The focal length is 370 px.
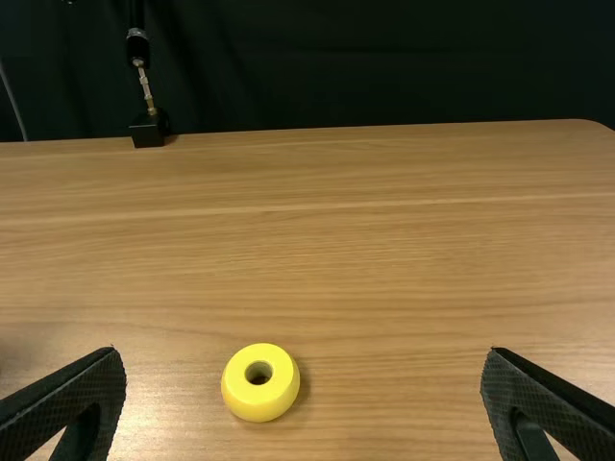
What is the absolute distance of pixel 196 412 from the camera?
233 mm

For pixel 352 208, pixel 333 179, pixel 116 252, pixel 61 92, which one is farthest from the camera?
pixel 61 92

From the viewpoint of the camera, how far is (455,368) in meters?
0.250

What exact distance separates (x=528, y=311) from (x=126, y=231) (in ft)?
1.253

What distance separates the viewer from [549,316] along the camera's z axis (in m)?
0.282

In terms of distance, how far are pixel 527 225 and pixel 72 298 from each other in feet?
1.425

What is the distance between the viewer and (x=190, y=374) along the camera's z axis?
0.255 meters

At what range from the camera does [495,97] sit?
661mm

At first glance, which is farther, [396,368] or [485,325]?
[485,325]

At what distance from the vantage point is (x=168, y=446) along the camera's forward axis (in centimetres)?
21.7

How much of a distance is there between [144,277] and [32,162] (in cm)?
36.0

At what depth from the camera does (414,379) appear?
0.245 m

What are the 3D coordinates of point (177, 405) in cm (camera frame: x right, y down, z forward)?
(-7.9, 11.1, 23.7)

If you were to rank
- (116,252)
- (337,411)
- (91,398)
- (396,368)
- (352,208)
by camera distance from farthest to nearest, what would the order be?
(352,208) > (116,252) > (396,368) > (337,411) > (91,398)

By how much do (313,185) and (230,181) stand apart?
107 millimetres

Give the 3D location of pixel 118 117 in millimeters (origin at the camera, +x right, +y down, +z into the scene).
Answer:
(-348, -219, 705)

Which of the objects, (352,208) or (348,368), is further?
(352,208)

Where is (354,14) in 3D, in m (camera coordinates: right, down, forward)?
(0.087, -0.357, 0.607)

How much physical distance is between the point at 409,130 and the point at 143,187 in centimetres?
40.1

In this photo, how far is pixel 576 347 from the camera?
259 millimetres

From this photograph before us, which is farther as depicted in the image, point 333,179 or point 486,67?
point 486,67

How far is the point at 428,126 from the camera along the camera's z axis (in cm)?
59.7

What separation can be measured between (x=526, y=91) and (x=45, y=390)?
2.577 ft
